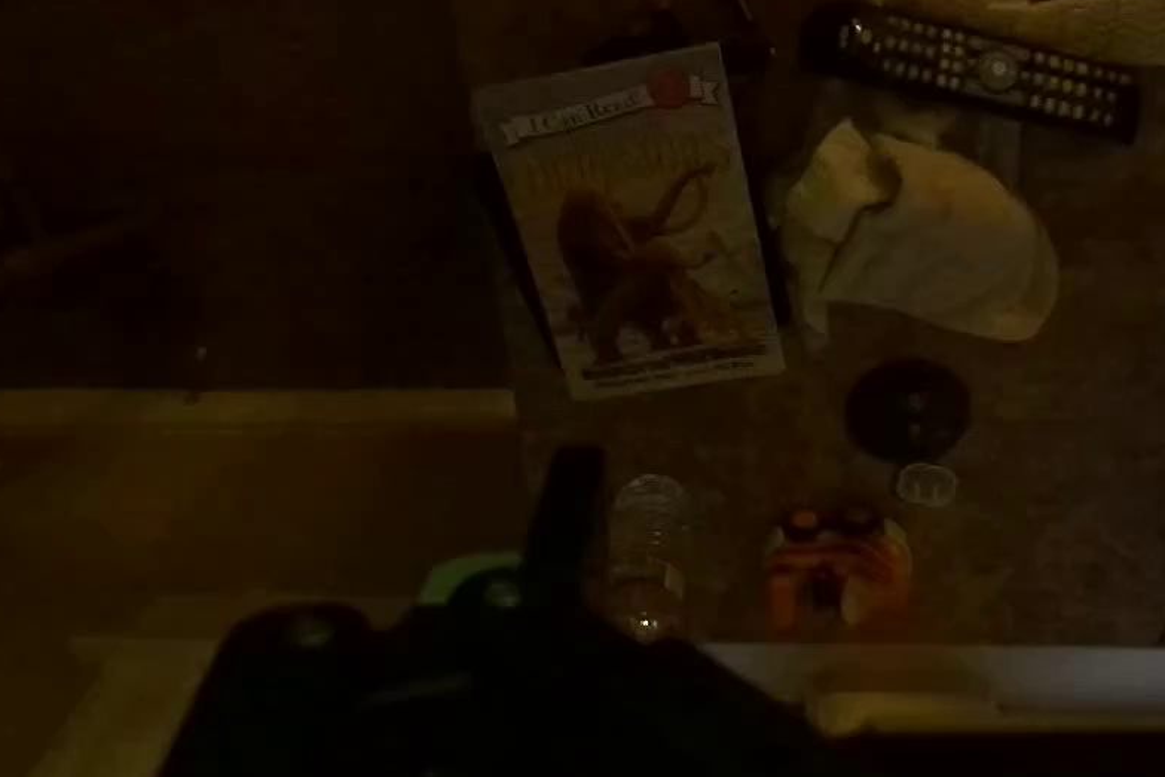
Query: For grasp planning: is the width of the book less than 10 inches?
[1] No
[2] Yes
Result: [2] Yes
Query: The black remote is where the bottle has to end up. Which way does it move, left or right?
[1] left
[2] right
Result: [2] right
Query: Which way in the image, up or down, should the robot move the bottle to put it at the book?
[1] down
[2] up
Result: [2] up
